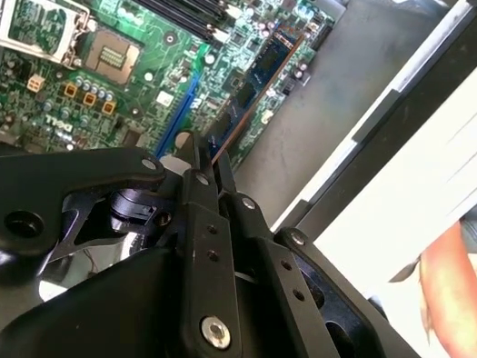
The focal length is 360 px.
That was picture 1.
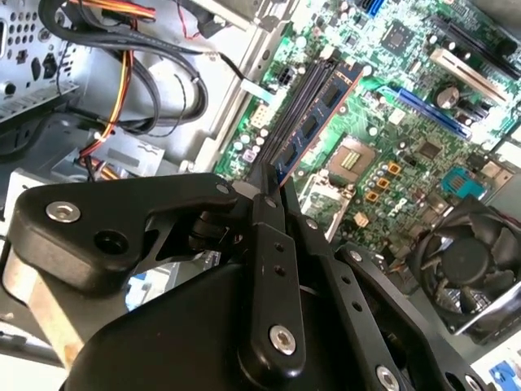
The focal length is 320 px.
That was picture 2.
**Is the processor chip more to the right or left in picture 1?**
left

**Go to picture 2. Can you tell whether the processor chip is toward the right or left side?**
right

